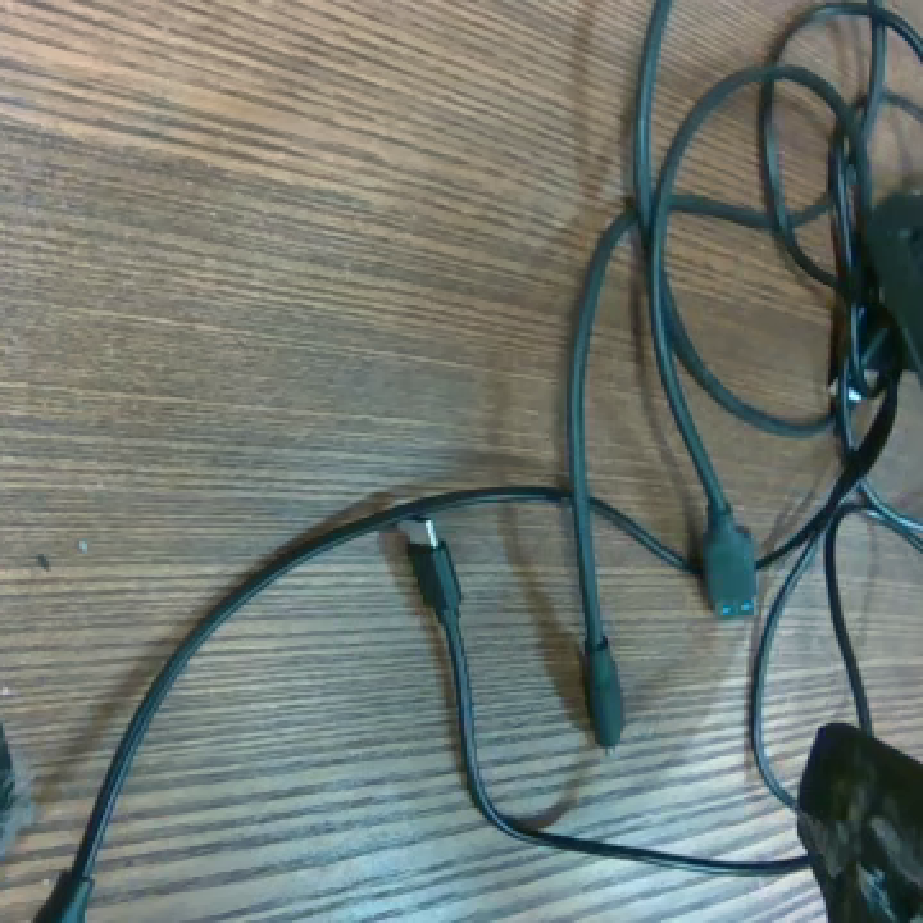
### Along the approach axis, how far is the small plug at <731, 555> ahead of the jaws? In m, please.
0.141

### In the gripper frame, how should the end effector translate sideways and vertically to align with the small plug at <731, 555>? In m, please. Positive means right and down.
0.095, 0.062

